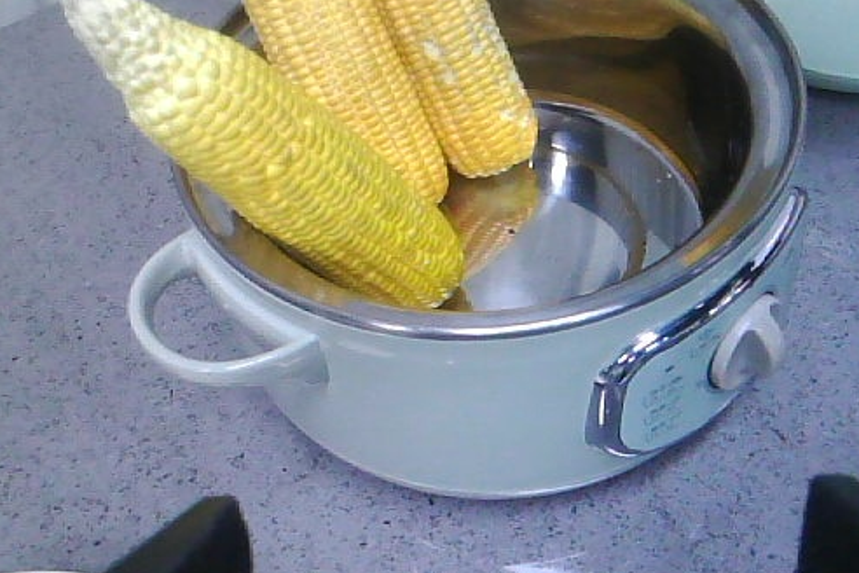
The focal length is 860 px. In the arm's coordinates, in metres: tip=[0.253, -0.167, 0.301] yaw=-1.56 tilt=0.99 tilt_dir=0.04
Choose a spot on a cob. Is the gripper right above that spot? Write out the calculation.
Cob: pixel (311, 11)
Going straight down, the gripper lands: below the picture
Offset right in the picture ≈ -0.082 m
Offset up in the picture ≈ 0.247 m
Picture right, in the arm's axes = (cos(yaw), sin(yaw)) = (cos(-1.56), sin(-1.56)) = (0.011, -1.000)
Picture up, in the arm's axes = (-sin(yaw), cos(yaw)) = (1.000, 0.011)
Move = offset right × picture right + offset up × picture up = -0.082 × (0.011, -1.000) + 0.247 × (1.000, 0.011) = (0.246, 0.085) m
New position = tip + move = (0.253, -0.167) + (0.246, 0.085) = (0.499, -0.082) m
Length of the move = √(0.246² + 0.085²) = 0.260 m
Lined up (within 0.02 m)? 0.260 ≥ 0.02, so no
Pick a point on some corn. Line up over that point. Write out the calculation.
Corn: pixel (241, 126)
Going straight down, the gripper lands: below the picture
Offset right in the picture ≈ -0.085 m
Offset up in the picture ≈ 0.154 m
Picture right, in the arm's axes = (cos(yaw), sin(yaw)) = (cos(-1.56), sin(-1.56)) = (0.011, -1.000)
Picture up, in the arm's axes = (-sin(yaw), cos(yaw)) = (1.000, 0.011)
Move = offset right × picture right + offset up × picture up = -0.085 × (0.011, -1.000) + 0.154 × (1.000, 0.011) = (0.153, 0.087) m
New position = tip + move = (0.253, -0.167) + (0.153, 0.087) = (0.406, -0.080) m
Length of the move = √(0.153² + 0.087²) = 0.176 m
Lined up before the move (within 0.02 m)? 0.176 ≥ 0.02, so no
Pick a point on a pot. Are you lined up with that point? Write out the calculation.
Pot: pixel (622, 318)
Going straight down, the gripper lands: below the picture
Offset right in the picture ≈ 0.029 m
Offset up in the picture ≈ 0.113 m
Picture right, in the arm's axes = (cos(yaw), sin(yaw)) = (cos(-1.56), sin(-1.56)) = (0.011, -1.000)
Picture up, in the arm's axes = (-sin(yaw), cos(yaw)) = (1.000, 0.011)
Move = offset right × picture right + offset up × picture up = 0.029 × (0.011, -1.000) + 0.113 × (1.000, 0.011) = (0.113, -0.028) m
New position = tip + move = (0.253, -0.167) + (0.113, -0.028) = (0.366, -0.195) m
Length of the move = √(0.113² + (-0.028)²) = 0.116 m
Lined up (within 0.02 m)? 0.116 ≥ 0.02, so no
